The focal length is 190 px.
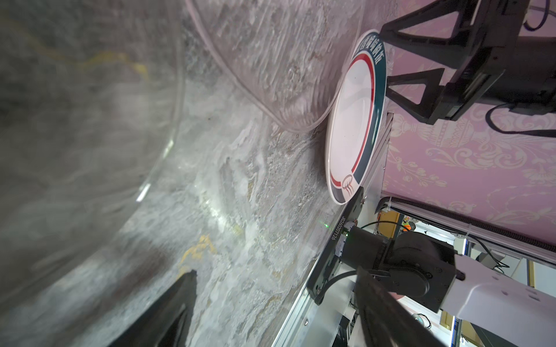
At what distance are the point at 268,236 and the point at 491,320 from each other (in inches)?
10.49

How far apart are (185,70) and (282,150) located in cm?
8.6

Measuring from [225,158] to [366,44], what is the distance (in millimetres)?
192

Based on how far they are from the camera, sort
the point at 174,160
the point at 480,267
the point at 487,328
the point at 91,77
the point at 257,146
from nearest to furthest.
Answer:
the point at 91,77
the point at 174,160
the point at 257,146
the point at 487,328
the point at 480,267

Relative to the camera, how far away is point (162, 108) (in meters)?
0.079

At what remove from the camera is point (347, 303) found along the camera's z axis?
2.195 ft

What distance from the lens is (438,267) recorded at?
239 millimetres

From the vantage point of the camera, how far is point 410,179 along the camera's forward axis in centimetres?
56.5

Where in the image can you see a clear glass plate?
(271, 75)

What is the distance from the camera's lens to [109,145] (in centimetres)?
6.9

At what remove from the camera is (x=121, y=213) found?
0.077 metres

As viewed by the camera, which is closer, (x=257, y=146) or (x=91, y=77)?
(x=91, y=77)

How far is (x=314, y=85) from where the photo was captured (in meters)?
0.164

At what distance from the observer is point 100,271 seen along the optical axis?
0.077m

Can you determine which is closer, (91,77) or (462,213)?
(91,77)

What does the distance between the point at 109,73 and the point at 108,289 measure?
0.261ft

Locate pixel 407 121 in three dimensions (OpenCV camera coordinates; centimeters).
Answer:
(31.9, -10.9, 47.0)

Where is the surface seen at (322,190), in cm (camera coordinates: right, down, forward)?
(5.7, 2.3, 23.9)
